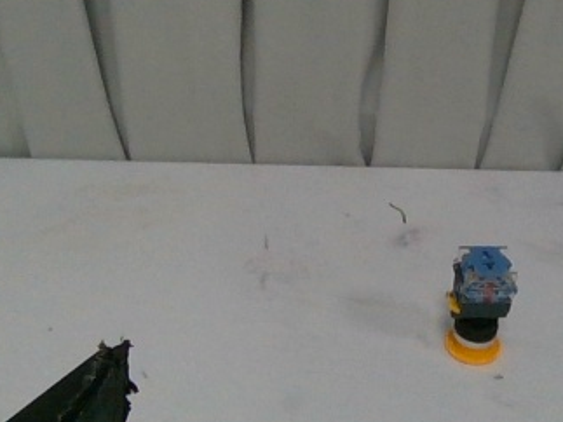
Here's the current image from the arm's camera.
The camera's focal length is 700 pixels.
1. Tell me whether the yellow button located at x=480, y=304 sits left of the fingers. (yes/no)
no
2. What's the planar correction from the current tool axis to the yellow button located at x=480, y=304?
Go 8.0 cm right and 20.2 cm down.
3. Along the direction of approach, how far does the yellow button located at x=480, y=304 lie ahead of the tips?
About 27.1 cm along the axis.
